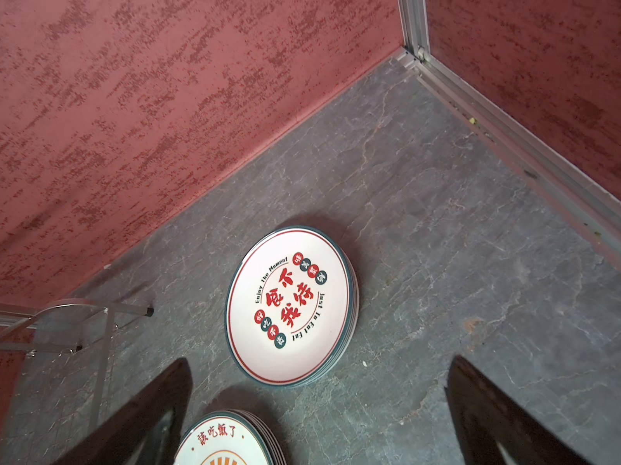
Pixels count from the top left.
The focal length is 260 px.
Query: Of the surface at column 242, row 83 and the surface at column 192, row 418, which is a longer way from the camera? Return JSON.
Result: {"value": "surface at column 242, row 83"}
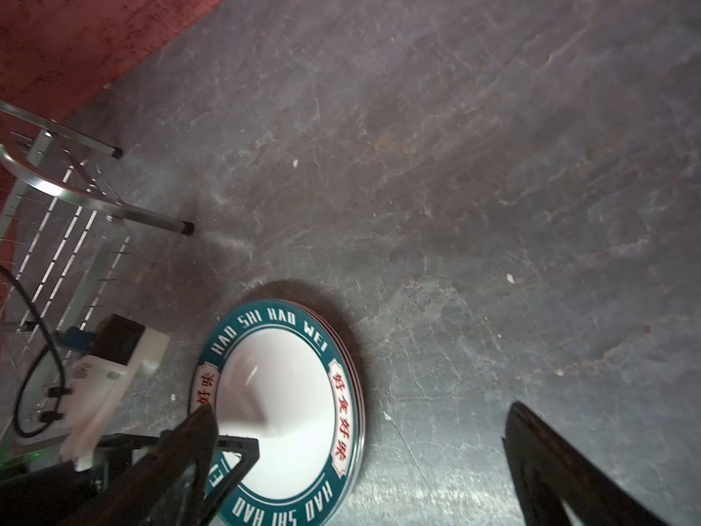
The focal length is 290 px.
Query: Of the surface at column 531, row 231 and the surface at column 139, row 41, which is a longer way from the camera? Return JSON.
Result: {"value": "surface at column 139, row 41"}
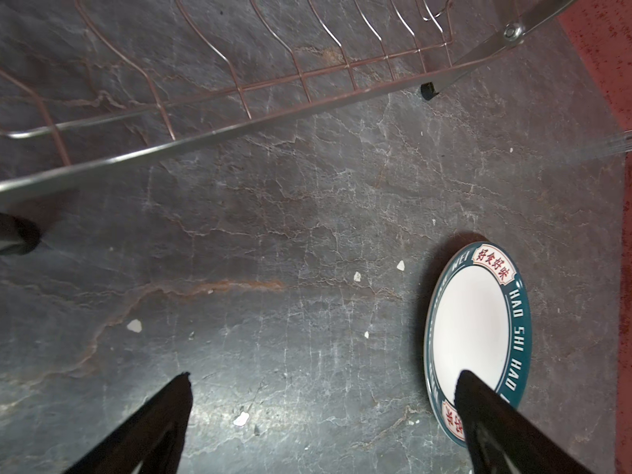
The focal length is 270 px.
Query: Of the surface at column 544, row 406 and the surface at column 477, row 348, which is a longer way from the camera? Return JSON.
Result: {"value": "surface at column 544, row 406"}
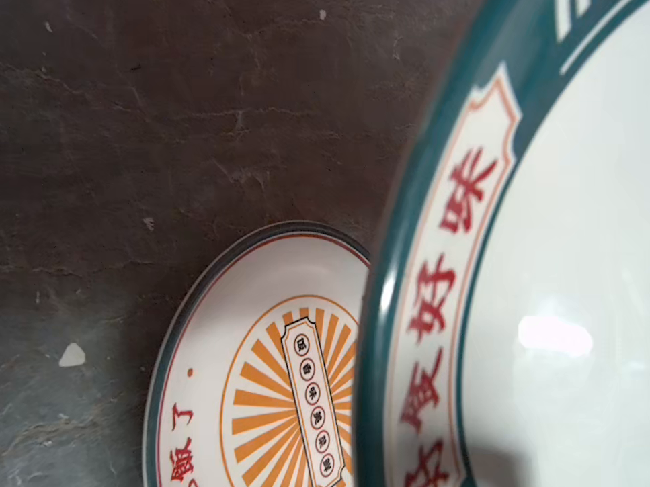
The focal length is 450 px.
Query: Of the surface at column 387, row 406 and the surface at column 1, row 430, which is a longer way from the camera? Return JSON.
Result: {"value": "surface at column 1, row 430"}
